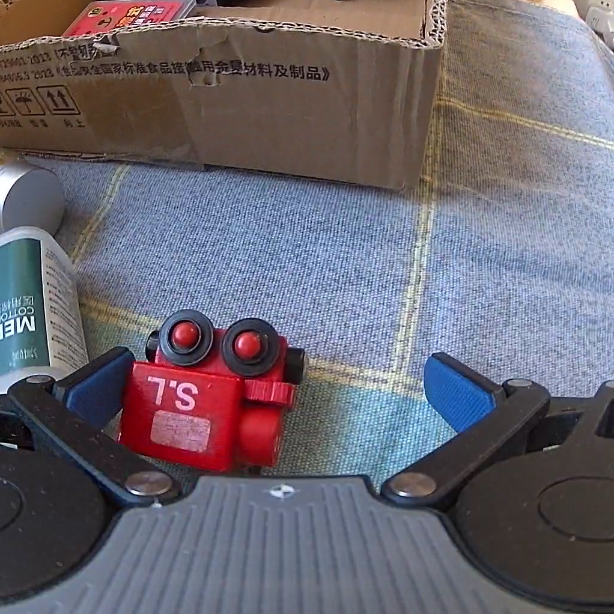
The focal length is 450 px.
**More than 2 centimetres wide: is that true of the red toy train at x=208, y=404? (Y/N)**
Y

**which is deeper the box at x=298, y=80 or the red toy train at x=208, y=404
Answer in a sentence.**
In terms of distance to the camera, between the box at x=298, y=80 and the red toy train at x=208, y=404 the larger belongs to the box.

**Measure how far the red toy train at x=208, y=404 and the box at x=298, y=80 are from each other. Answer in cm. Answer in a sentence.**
The distance of the red toy train at x=208, y=404 from the box at x=298, y=80 is about 10.8 centimetres.

